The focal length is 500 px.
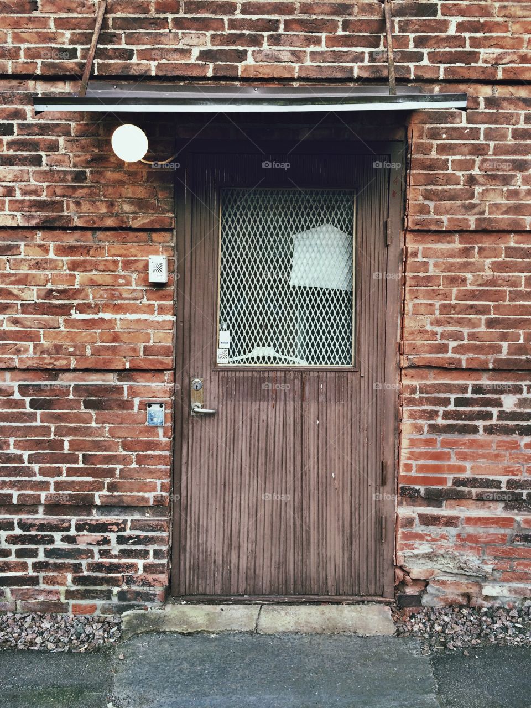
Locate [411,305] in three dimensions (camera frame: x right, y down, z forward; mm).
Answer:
(852, -283, 2920)

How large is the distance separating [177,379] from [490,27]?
8.87ft

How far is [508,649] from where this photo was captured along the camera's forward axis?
270cm

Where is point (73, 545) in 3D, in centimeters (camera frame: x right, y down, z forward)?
(-113, 113, 295)

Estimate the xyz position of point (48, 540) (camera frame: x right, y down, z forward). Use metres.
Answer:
(-1.28, 1.10, 2.95)

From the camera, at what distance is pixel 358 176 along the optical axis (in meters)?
3.00

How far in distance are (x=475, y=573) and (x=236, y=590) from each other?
1434 mm

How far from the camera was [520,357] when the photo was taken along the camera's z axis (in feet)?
9.54

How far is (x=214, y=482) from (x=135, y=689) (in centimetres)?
110

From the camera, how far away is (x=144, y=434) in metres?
2.94

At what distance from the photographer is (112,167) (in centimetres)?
288

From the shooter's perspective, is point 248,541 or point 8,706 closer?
point 8,706

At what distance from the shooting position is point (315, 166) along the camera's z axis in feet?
9.82

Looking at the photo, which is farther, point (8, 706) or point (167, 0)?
point (167, 0)

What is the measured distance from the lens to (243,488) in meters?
3.04

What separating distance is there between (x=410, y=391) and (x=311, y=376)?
0.59 m

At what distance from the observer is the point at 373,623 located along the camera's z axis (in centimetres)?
285

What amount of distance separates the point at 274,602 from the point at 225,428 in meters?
1.09

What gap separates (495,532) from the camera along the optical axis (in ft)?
9.72

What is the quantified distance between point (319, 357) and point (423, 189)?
1.14m
